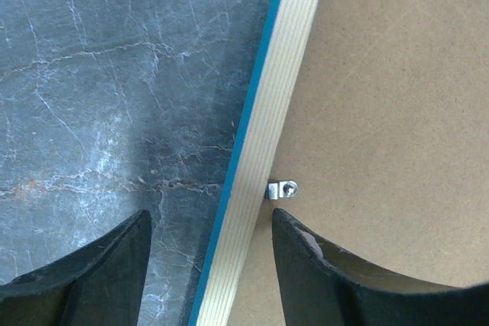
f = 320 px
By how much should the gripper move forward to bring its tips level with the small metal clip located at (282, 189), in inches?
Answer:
0.5
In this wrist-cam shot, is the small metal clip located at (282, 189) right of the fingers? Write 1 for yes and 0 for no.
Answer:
1
